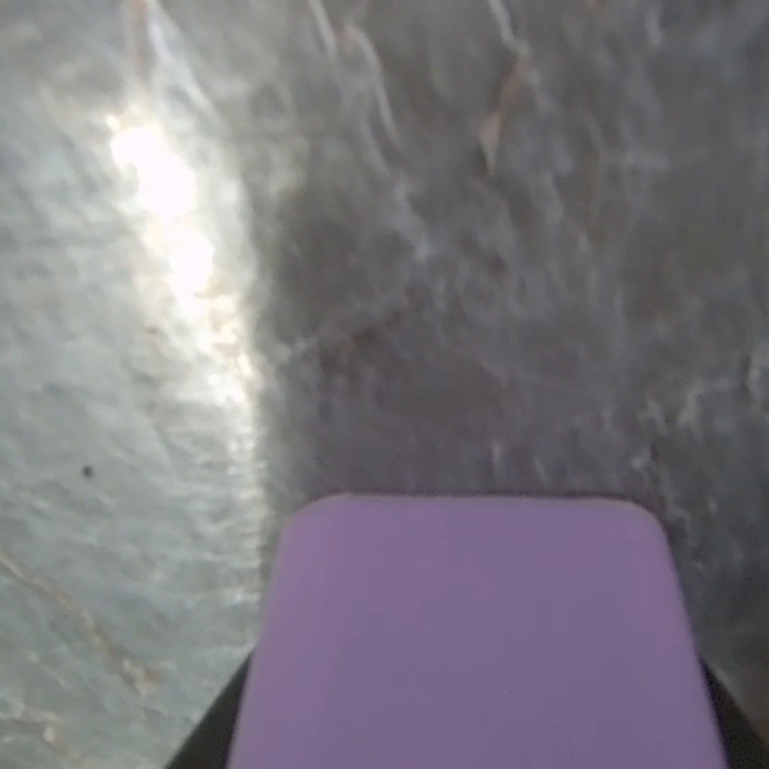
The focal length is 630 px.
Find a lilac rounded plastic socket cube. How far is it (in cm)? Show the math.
Position in the image: (472, 638)
Endpoints: (245, 690), (705, 690)
Span in the image = 705 - 245 = 460 px
True span: about 4.9 cm
Distance from the camera = focal length * true span / span in the image = 630 * 4.9 / 460 = 6.7 cm
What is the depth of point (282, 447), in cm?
7.2
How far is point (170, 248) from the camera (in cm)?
5.8
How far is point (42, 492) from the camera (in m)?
0.08
